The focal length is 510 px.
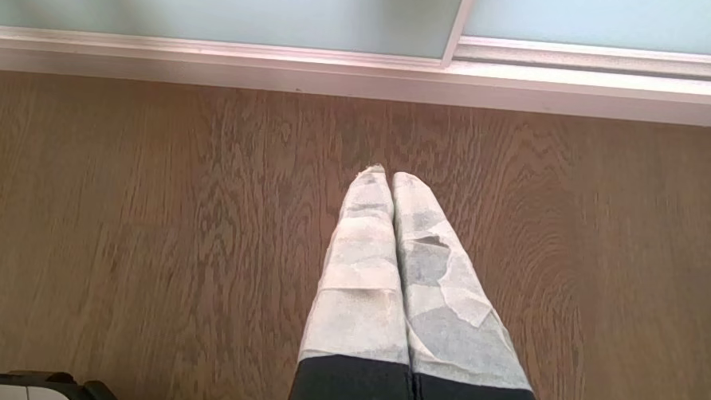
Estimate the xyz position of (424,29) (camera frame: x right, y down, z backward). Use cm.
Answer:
(8.5, -21.0, -63.9)

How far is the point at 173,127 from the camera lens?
73.8 centimetres

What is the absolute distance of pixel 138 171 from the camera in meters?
0.714

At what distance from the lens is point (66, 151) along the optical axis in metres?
0.718

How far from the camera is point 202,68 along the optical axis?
72.8 cm

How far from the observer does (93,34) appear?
2.273 ft

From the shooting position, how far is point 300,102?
2.496ft

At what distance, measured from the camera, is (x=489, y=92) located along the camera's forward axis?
0.747m

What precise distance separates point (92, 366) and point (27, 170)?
0.960 ft

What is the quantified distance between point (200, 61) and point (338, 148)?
0.751 ft

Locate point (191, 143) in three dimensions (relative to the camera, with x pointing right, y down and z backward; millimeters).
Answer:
(-235, -82, -732)

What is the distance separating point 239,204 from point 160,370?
0.778 feet

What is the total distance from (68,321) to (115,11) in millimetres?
399

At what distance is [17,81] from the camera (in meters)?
0.750

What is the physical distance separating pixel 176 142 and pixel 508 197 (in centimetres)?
48.1

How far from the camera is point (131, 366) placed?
0.630 metres

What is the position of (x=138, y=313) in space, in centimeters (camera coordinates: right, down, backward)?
(-28.2, 14.7, -65.2)

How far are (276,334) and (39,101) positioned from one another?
19.32 inches
